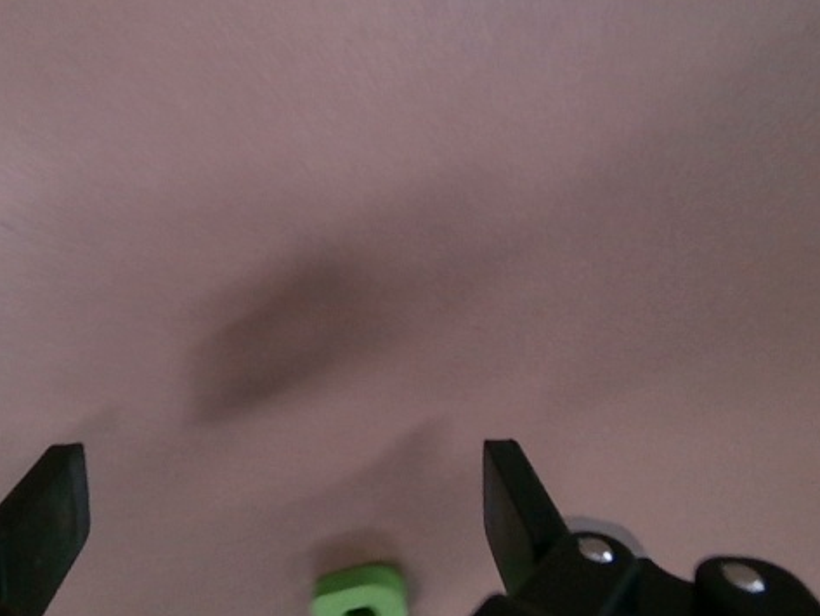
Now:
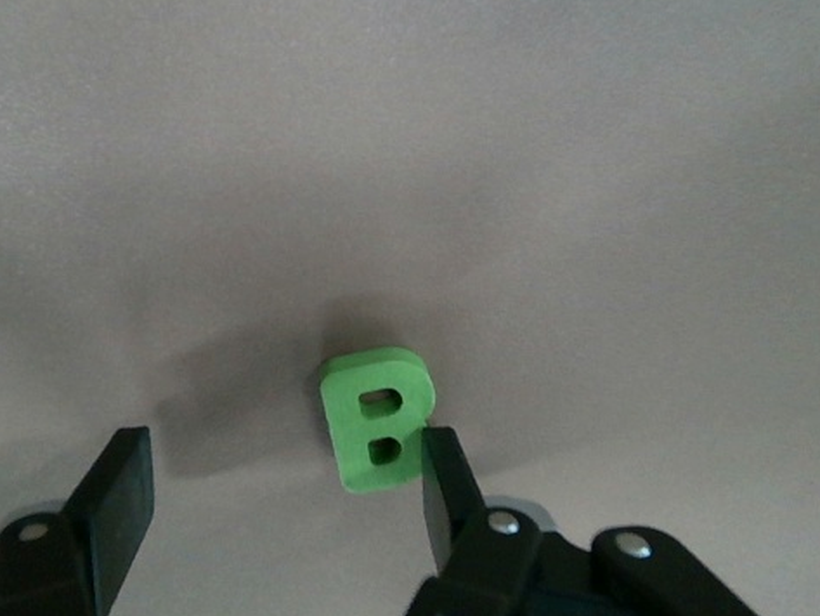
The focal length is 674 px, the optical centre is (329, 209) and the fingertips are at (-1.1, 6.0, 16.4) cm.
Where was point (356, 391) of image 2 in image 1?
[341, 608]
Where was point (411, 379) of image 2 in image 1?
[386, 598]
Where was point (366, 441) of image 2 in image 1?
out of view
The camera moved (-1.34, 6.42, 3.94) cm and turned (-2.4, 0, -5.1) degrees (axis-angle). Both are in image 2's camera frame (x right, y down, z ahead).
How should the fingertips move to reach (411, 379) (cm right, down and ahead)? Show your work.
Same point in image 1: (386, 598)
Lens distortion: small
Without the rotation = (386, 598) rotated by (2.4, 0, 5.1) degrees = (352, 565)
Disparity in y = 565 - 379 = 186 px
Pixels from centre = 565 - 209 = 356 px
Depth = (focal length * move down - pixels from centre * move ahead) / disparity = (674 * 6.42 - 356 * 3.94) / 186 = (4327.08 - 1402.64) / 186 = 2924.44 / 186 = 15.7 cm
Right of the camera = (x - centre x) * depth / focal length = (411 - 329) * 15.7 / 674 = 1.9 cm
Down from the camera = (y - centre y) * depth / focal length = (379 - 209) * 15.7 / 674 = 4.0 cm
From the fingertips = (right, down, depth) - fingertips = (1.9, 4.0, 15.7) - (-1.1, 6.0, 16.4) = (3.0, -2.0, -0.7) cm
Between the fingers? no
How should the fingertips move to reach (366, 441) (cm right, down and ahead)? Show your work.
Same point in image 1: out of view, so can't triangulate
Depth by eye: about 15.3 cm
Right of the camera = (x - centre x) * depth / focal length = (366 - 329) * 15.3 / 674 = 0.8 cm
Down from the camera = (y - centre y) * depth / focal length = (441 - 209) * 15.3 / 674 = 5.3 cm
From the fingertips = (right, down, depth) - fingertips = (0.8, 5.3, 15.3) - (-1.1, 6.0, 16.4) = (1.9, -0.7, -1.1) cm
Between the fingers? yes
